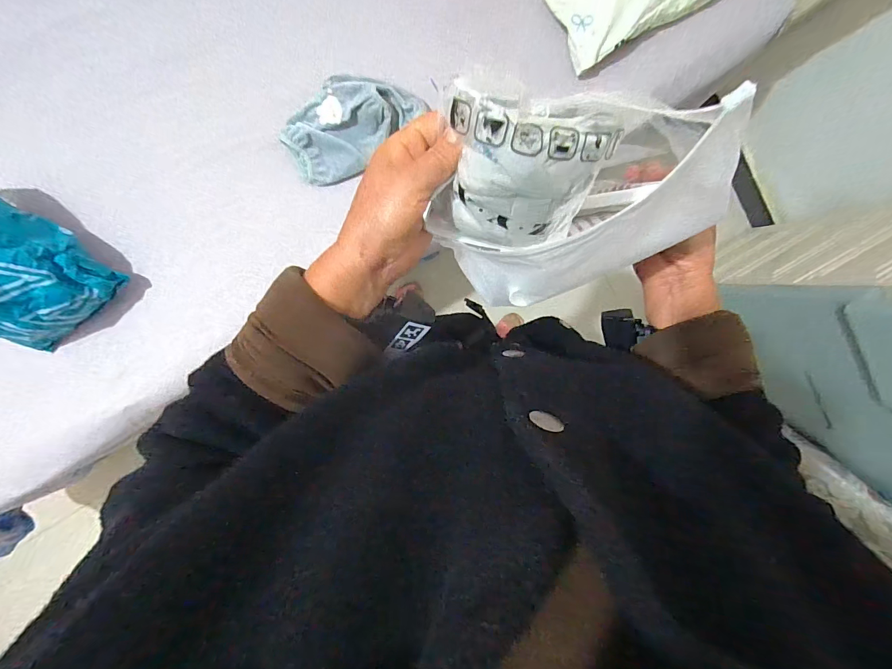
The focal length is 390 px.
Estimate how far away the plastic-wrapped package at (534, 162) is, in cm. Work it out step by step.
Opposite edges: (448, 123), (624, 123)
True span: about 11.3 cm
Span in the image = 624 - 448 = 176 px
Depth = focal length * true span / span in the image = 390 * 11.3 / 176 = 25.0 cm
